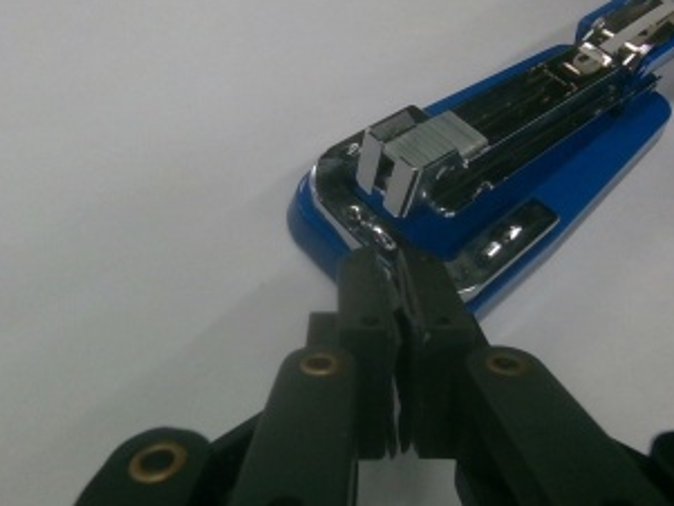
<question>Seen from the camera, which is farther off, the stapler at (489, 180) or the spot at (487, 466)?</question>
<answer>The stapler at (489, 180)</answer>
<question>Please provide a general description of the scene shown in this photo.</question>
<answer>A blue stapler with shiny metal parts lies open on a plain, pale surface, with metal staples visible in it. The dark jaws of a gripper reach in from the bottom of the view and are positioned at the near edge of the stapler.</answer>
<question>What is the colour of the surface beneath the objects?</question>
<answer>Pale grey or off-white.</answer>
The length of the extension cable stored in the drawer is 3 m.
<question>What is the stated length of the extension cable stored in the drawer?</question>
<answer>The stated length of the extension cable is 3 m.</answer>
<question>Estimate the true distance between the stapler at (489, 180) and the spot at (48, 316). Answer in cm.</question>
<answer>Approx. 10.8 centimeters</answer>
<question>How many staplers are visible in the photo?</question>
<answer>There is one stapler visible.</answer>
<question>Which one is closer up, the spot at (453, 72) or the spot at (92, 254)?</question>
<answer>The spot at (92, 254)</answer>
